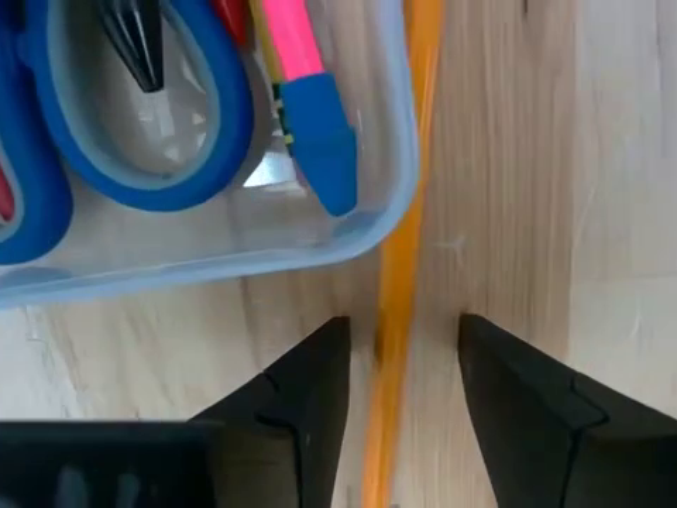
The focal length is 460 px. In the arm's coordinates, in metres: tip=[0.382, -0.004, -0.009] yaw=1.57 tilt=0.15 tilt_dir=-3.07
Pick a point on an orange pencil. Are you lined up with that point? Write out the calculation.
Orange pencil: at (398, 282)
Going straight down, the gripper lands at: (409, 338)
Error right in the image ~ -0.003 m
Error up in the image ~ 0.014 m
Image right, in the arm's axes = (cos(yaw), sin(yaw)) = (cos(1.57), sin(1.57)) = (0.001, 1.000)
Image up, in the arm's axes = (-sin(yaw), cos(yaw)) = (-1.000, 0.001)
Move = error right * image right + error up * image up = -0.003 * (0.001, 1.000) + 0.014 * (-1.000, 0.001) = (-0.014, -0.003) m
Target = tip + move = (0.382, -0.004) + (-0.014, -0.003) = (0.368, -0.007) m
Length of the move = sqrt((-0.014)**2 + (-0.003)**2) = 0.014 m
Lined up (within 0.02 m)? 0.014 < 0.02, so yes
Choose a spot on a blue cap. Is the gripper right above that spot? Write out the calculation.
Blue cap: at (308, 98)
Going straight down, the gripper lands at: (409, 338)
Error right in the image ~ -0.020 m
Error up in the image ~ 0.052 m
Image right, in the arm's axes = (cos(yaw), sin(yaw)) = (cos(1.57), sin(1.57)) = (0.001, 1.000)
Image up, in the arm's axes = (-sin(yaw), cos(yaw)) = (-1.000, 0.001)
Move = error right * image right + error up * image up = -0.020 * (0.001, 1.000) + 0.052 * (-1.000, 0.001) = (-0.052, -0.020) m
Target = tip + move = (0.382, -0.004) + (-0.052, -0.020) = (0.330, -0.024) m
Length of the move = sqrt((-0.052)**2 + (-0.020)**2) = 0.056 m
Lined up (within 0.02 m)? 0.056 >= 0.02, so no
